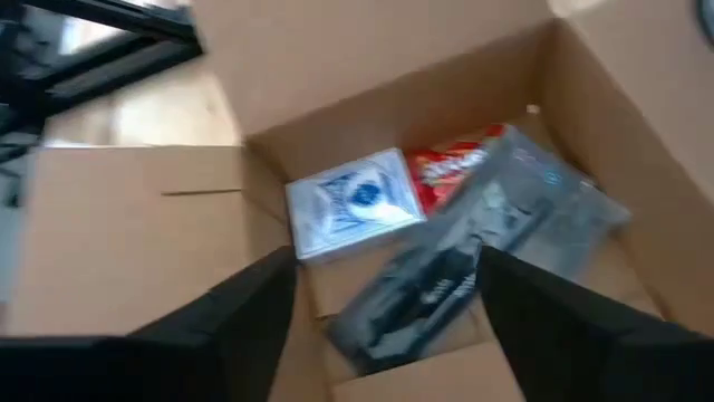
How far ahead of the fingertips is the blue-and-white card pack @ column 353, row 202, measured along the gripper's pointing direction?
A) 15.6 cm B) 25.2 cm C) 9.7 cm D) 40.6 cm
A
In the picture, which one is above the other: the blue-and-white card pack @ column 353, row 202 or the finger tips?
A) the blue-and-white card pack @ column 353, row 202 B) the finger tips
A
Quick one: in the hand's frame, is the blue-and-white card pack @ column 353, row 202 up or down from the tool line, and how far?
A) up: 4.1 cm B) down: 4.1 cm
B
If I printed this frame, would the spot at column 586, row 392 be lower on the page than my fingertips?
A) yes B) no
A
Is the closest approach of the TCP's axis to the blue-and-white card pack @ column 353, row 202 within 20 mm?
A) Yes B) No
B
